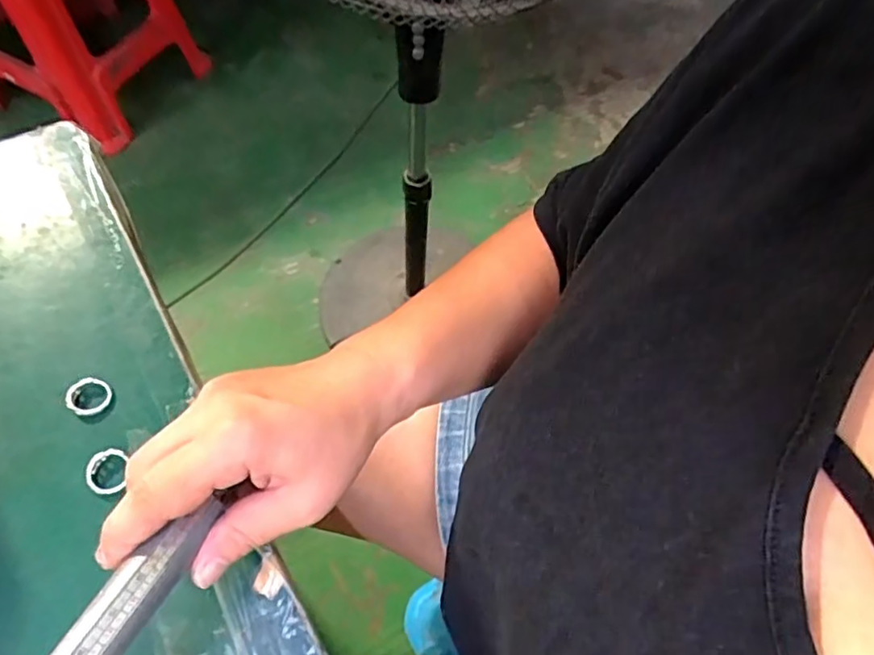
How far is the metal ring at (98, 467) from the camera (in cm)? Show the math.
Edge pixels: (108, 448), (108, 496)
Physical size ~ 2.5 cm
Size in pixels = 496 - 448 = 48 px
Focal length ~ 580 px
Distance = focal length * physical size / size in pixels = 580 * 2.5 / 48 = 30.2 cm
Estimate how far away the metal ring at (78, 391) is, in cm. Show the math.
Edge pixels: (64, 396), (113, 396)
Physical size ~ 2.7 cm
Size in pixels = 113 - 64 = 49 px
Distance = focal length * physical size / size in pixels = 580 * 2.7 / 49 = 32.0 cm
